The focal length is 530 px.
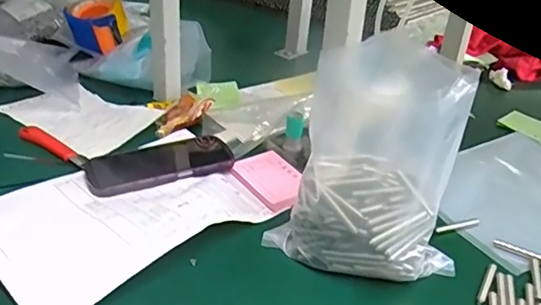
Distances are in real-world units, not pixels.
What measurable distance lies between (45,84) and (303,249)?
1.853 ft

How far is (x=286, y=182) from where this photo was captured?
0.627 meters

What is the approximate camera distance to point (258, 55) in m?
1.190

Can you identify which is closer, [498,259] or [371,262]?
[371,262]

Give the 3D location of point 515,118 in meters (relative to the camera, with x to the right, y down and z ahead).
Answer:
(0.387, -0.054, 0.845)

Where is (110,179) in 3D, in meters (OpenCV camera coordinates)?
(-0.182, 0.031, 0.605)

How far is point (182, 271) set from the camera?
493 millimetres

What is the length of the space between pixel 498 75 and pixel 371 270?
0.607 metres

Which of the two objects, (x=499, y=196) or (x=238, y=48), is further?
(x=238, y=48)

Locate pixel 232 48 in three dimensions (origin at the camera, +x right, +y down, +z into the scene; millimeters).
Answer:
(-84, -229, 1185)

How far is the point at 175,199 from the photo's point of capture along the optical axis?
57.9 cm

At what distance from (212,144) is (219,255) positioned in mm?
269

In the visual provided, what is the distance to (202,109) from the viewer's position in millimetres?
737

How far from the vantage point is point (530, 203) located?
64.8 cm

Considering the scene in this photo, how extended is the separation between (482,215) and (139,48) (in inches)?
20.99

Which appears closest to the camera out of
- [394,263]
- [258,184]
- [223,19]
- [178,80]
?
[394,263]

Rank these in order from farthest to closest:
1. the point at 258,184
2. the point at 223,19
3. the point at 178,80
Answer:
the point at 223,19
the point at 178,80
the point at 258,184

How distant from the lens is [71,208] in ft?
1.966

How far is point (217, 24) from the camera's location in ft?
4.177

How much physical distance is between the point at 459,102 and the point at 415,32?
27.84 inches

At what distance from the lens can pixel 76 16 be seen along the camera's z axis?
977 mm

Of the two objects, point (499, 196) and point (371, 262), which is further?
point (499, 196)

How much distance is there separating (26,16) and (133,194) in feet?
2.281
